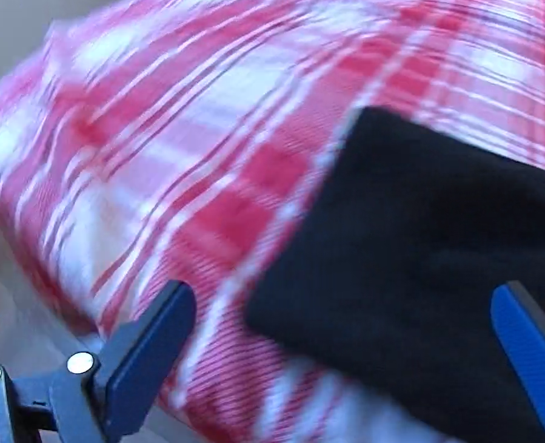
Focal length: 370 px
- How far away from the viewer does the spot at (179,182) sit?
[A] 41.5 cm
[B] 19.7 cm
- B
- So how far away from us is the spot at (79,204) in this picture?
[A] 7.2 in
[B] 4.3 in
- A
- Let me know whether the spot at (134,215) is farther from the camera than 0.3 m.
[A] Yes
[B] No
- B
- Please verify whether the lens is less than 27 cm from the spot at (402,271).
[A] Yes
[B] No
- A
